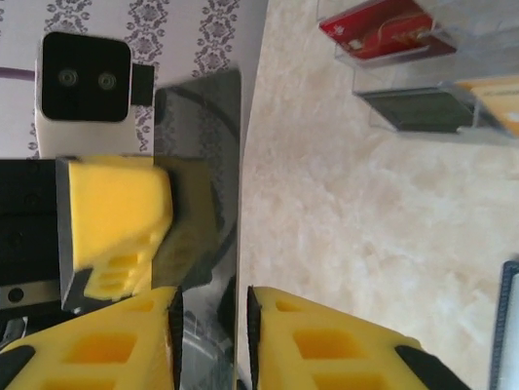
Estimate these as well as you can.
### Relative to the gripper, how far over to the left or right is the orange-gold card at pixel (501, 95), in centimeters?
15.4 cm right.

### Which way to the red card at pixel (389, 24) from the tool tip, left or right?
Right.

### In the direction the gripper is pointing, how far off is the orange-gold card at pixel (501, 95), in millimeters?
128 mm.

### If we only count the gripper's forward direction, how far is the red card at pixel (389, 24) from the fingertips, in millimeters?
189 mm.

